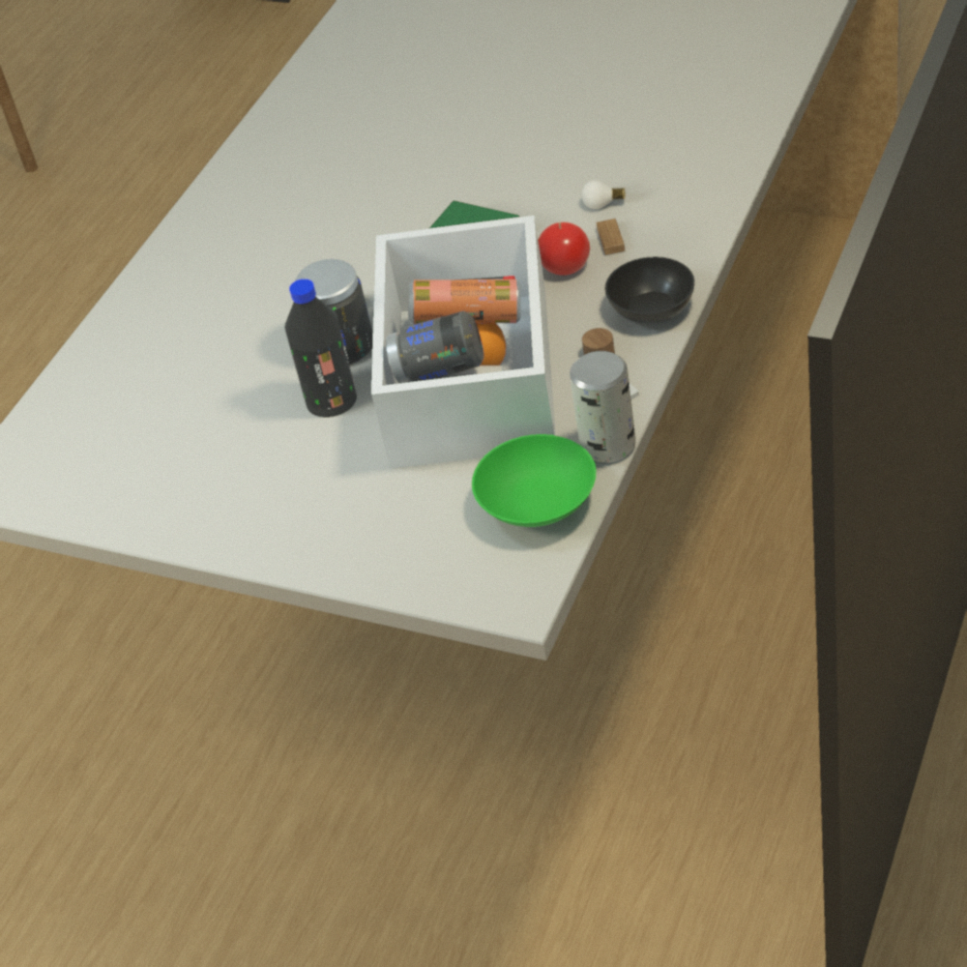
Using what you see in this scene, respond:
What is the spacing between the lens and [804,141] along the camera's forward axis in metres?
3.409

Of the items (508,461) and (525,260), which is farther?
(525,260)

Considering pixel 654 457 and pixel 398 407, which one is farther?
pixel 654 457

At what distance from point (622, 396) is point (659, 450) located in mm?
980

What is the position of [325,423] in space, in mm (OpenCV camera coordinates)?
(-194, -74, 2345)

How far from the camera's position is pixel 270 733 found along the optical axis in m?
2.822

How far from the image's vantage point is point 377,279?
2337 millimetres

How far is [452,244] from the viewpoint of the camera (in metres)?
2.399

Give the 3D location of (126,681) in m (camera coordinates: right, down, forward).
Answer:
(-0.550, 0.304, 2.935)

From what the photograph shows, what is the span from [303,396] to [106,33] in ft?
7.416

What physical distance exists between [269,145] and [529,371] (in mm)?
810

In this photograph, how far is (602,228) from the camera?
8.269ft

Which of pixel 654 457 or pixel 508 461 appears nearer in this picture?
pixel 508 461

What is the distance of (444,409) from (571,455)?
0.156 m

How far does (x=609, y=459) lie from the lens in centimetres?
221.6

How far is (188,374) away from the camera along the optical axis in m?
2.449

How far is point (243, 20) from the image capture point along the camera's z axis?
4305 millimetres
